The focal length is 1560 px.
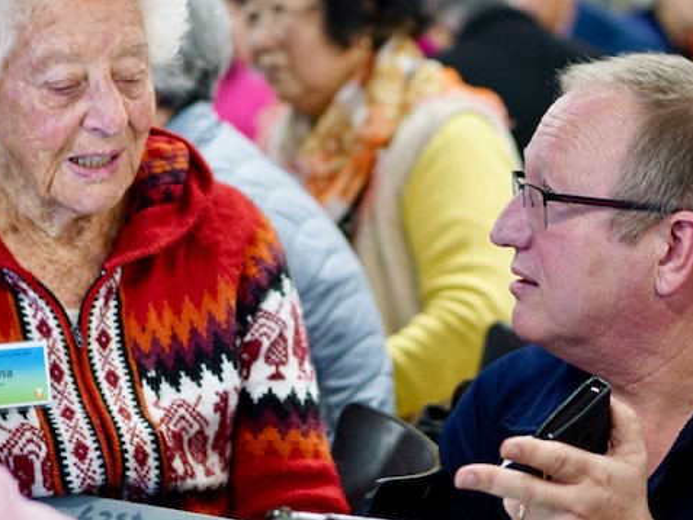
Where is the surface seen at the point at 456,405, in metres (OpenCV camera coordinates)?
(0.17, 0.22, 2.36)

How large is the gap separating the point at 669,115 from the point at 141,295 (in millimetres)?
839

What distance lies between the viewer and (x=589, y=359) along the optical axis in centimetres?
214

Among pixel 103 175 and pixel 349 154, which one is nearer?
pixel 103 175

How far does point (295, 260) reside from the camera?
3034 millimetres

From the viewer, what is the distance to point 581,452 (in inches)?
68.7

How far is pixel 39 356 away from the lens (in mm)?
2281

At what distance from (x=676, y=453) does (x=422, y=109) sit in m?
2.06

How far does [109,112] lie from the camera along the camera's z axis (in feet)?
7.79

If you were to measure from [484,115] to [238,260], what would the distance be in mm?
1595

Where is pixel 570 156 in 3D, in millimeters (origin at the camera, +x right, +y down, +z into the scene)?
(301, -140, 2112)

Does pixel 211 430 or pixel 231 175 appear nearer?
pixel 211 430

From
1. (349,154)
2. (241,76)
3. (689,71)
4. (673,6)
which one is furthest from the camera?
(673,6)

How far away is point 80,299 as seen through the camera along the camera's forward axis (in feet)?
7.78

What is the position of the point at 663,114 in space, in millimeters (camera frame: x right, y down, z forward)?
(416, -192, 2064)

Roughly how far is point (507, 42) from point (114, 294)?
2.99 metres

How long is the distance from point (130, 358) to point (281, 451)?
279 millimetres

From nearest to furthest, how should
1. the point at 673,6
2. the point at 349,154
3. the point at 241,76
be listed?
the point at 349,154 → the point at 241,76 → the point at 673,6

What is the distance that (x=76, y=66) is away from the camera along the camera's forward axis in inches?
92.9

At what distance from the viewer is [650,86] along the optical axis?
2101 mm

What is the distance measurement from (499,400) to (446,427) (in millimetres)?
99

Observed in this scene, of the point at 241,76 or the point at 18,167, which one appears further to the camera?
the point at 241,76

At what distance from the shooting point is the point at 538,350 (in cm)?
234
